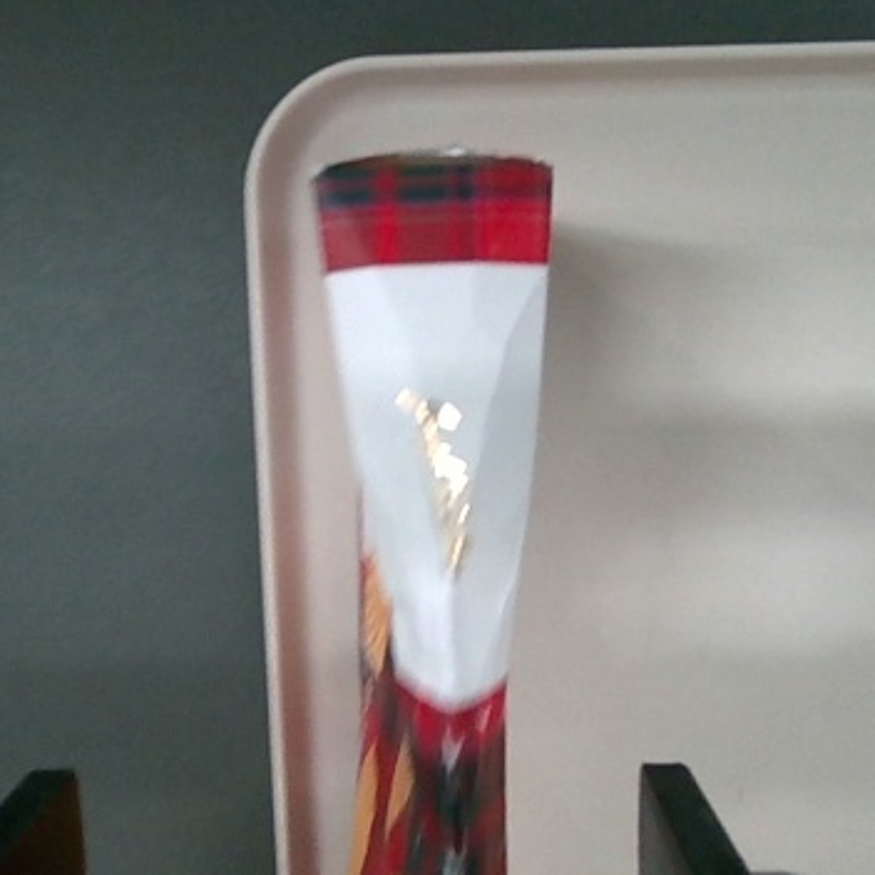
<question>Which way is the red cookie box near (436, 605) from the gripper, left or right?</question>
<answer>right</answer>
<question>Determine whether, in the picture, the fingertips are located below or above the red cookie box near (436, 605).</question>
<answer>below</answer>
